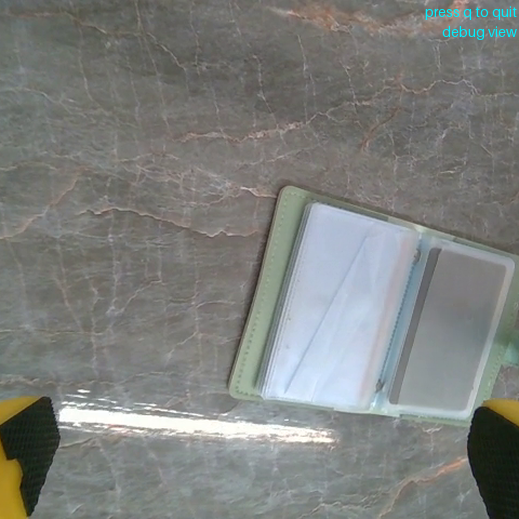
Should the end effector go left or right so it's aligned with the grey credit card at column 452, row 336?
Should be right.

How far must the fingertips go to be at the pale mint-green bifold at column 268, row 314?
The fingertips are 11.3 centimeters from the pale mint-green bifold at column 268, row 314.

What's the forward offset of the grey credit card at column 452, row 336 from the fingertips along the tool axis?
Still 12.2 centimeters.

